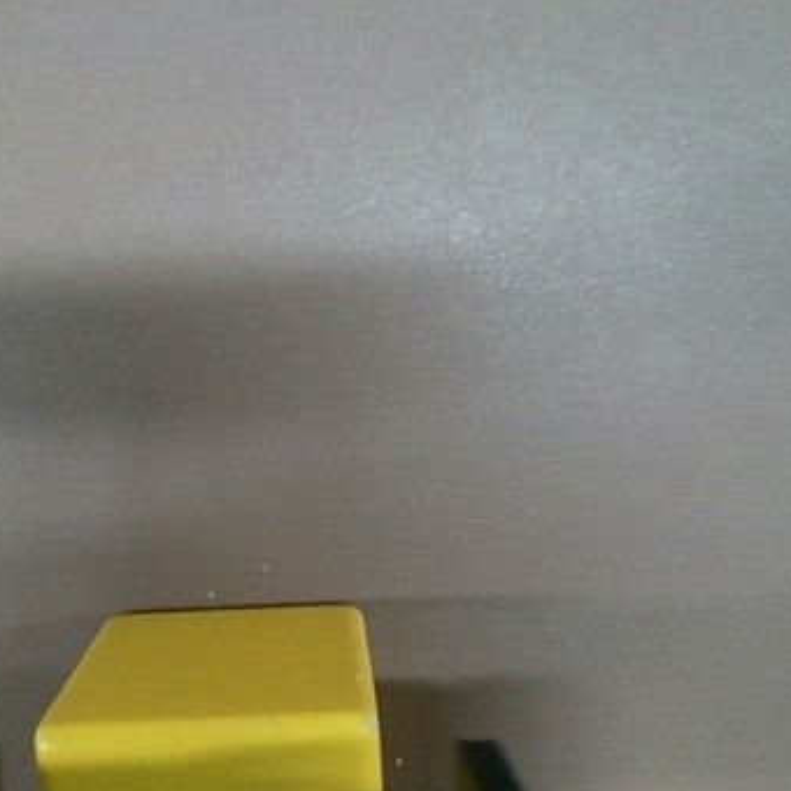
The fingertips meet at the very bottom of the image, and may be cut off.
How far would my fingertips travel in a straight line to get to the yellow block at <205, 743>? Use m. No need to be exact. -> Around 0.03m
